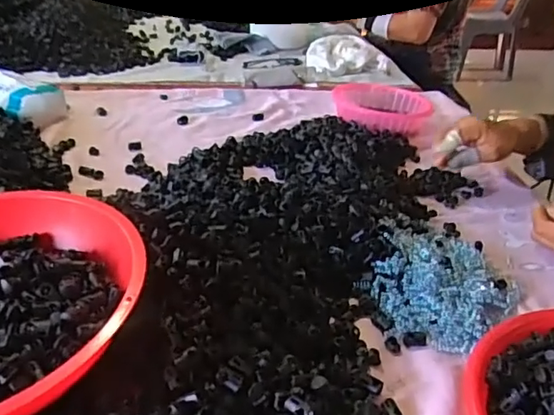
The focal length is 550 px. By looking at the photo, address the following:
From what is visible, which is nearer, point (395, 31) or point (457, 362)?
point (457, 362)

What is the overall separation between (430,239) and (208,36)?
1.037 meters

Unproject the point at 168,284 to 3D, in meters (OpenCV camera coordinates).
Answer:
(-0.092, 0.065, 0.469)

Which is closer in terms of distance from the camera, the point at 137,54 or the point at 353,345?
the point at 353,345

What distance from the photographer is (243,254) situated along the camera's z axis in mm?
506

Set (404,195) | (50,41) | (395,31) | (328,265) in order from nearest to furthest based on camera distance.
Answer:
(328,265) → (404,195) → (50,41) → (395,31)

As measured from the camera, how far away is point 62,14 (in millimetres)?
1247

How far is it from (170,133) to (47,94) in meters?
0.207

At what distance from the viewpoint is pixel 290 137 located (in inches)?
32.75

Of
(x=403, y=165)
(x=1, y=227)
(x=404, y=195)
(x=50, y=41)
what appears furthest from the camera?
(x=50, y=41)

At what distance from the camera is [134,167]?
2.550 feet

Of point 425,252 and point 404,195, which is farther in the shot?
point 404,195

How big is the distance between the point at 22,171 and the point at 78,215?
0.819 ft

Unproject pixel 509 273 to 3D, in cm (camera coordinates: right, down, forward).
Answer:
(25.4, 7.2, 59.7)

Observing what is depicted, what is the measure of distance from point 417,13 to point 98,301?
127.4 cm

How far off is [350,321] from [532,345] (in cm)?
15.7

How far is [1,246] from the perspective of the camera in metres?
0.473

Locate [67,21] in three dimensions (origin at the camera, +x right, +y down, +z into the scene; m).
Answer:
(-0.463, -0.411, 1.225)

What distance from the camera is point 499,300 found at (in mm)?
535

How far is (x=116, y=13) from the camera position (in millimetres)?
1562

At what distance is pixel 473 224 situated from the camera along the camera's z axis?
2.258 feet

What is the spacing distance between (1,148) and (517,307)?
646mm

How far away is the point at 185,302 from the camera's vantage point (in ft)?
1.527
